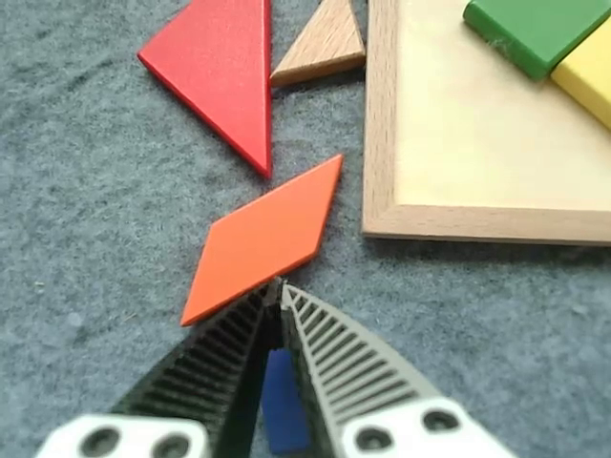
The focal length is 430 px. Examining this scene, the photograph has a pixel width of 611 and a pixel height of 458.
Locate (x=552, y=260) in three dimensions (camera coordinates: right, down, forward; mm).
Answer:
(78, 10, 136)

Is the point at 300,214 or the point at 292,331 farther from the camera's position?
the point at 300,214

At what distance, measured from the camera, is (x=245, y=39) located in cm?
15.4

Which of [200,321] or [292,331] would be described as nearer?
[292,331]

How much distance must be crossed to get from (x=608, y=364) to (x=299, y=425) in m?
0.093

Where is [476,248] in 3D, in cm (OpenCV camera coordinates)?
(5.6, 0.6, 14.0)

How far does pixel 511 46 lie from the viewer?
144mm

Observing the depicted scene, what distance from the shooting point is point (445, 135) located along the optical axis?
146 mm

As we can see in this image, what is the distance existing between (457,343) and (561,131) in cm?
7.7

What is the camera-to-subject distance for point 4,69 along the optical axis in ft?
0.552

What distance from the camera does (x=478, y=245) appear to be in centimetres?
14.0

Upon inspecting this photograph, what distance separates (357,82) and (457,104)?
0.036m

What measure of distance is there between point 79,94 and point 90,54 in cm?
1.7

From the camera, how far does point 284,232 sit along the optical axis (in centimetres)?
13.8

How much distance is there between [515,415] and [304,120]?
0.379 feet

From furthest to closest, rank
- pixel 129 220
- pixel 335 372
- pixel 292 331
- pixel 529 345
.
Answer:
pixel 129 220 → pixel 529 345 → pixel 292 331 → pixel 335 372

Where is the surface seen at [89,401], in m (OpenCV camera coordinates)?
(-0.070, 0.056, 0.141)

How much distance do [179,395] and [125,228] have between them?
0.085m

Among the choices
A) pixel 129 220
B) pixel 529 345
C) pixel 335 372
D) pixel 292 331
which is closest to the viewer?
pixel 335 372

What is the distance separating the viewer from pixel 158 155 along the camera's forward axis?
0.157 metres

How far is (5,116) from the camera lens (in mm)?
166

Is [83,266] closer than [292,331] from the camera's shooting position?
No

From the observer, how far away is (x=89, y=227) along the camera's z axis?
153 millimetres
